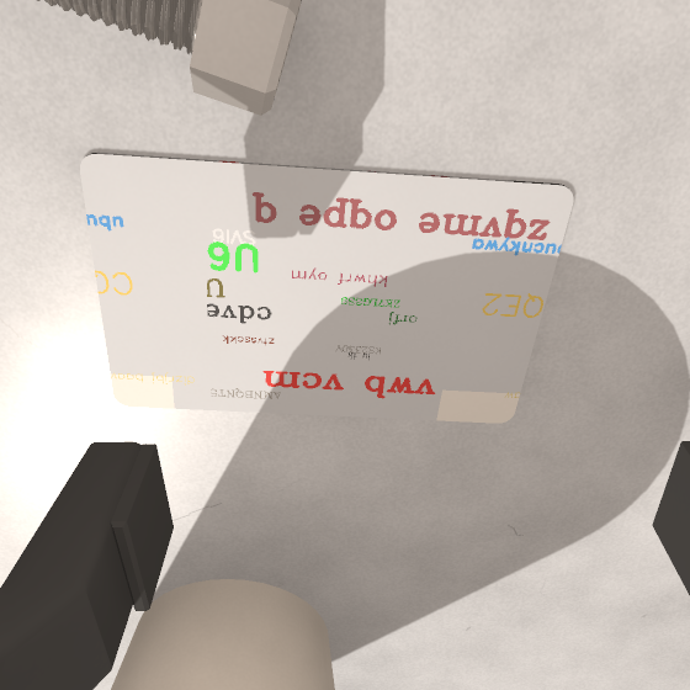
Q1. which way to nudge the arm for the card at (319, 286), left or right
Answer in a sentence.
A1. To line up with the card at (319, 286), the gripper must shift left.

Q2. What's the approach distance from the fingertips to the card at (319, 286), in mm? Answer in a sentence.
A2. The card at (319, 286) lies ahead of the gripper tips, along the gripper axis, by 39 millimetres.

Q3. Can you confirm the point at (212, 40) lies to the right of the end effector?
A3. No

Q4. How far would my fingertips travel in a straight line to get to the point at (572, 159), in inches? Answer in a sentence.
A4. Measured from the fingertips, the point at (572, 159) is 2.4 inches away.

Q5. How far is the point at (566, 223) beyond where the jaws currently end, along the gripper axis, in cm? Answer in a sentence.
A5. For the fingertips to be even with the point at (566, 223), the arm must advance 3.9 centimetres.

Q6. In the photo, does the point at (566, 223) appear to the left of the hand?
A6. No

